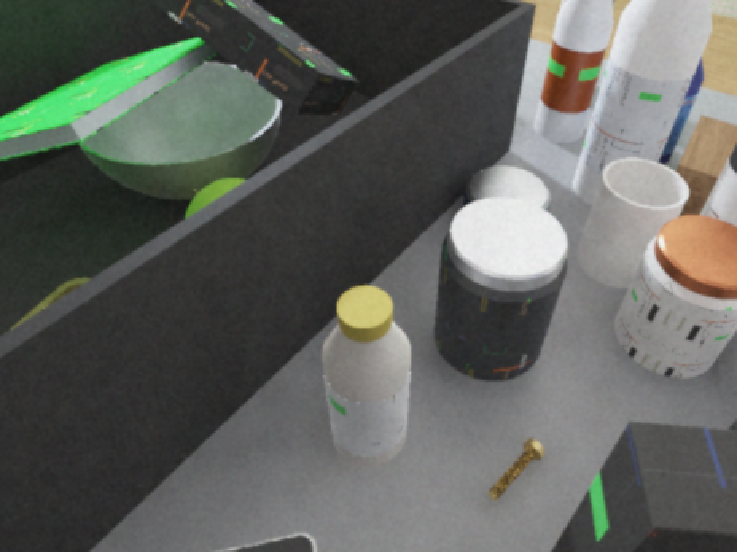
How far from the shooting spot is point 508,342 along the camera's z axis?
1.283 feet

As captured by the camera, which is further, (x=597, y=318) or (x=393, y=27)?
(x=393, y=27)

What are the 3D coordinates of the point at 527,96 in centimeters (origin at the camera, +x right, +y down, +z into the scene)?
(21.7, -24.5, 73.8)

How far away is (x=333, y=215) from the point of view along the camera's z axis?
0.408 meters

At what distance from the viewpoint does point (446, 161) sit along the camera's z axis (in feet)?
1.710

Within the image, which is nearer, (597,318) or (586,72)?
(597,318)

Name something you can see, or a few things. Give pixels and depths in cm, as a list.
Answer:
- book (72, 108): 43.1 cm
- mug (627, 221): 44.5 cm
- bottle (658, 42): 44.0 cm

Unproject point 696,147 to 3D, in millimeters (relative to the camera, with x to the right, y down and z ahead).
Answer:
(338, -132, 544)

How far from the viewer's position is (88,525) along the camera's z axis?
0.351 m

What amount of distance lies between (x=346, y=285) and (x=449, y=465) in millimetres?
166

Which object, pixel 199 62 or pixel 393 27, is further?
pixel 393 27

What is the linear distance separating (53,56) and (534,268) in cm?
53.4

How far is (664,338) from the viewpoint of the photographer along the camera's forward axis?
15.76 inches

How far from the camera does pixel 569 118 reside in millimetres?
635

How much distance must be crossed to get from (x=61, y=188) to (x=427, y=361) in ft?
1.396

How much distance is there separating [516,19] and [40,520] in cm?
51.6

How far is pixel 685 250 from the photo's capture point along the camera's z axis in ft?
1.228

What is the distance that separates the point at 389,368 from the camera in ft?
1.052
